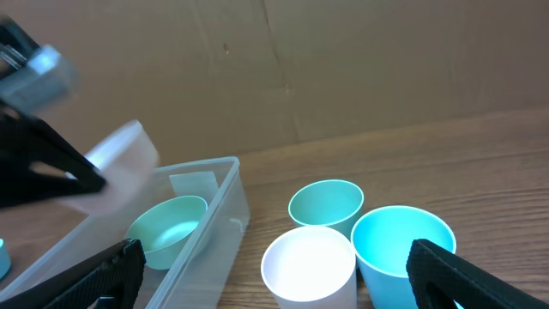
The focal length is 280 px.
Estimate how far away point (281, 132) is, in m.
0.64
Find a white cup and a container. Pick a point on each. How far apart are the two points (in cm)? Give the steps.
White cup: at (310, 258), depth ≈ 23.6 cm
Container: at (185, 287), depth ≈ 24.9 cm
Offset in the image plane ≈ 11.4 cm
Depth offset = 24.9 − 23.6 = 1.3 cm
Distance = √(offset in the image plane² + depth offset²) = √(11.4² + 1.3²) = 11.5 cm
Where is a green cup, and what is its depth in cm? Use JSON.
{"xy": [327, 202], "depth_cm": 32.6}
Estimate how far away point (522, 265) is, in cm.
26.0
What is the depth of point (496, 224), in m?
0.31
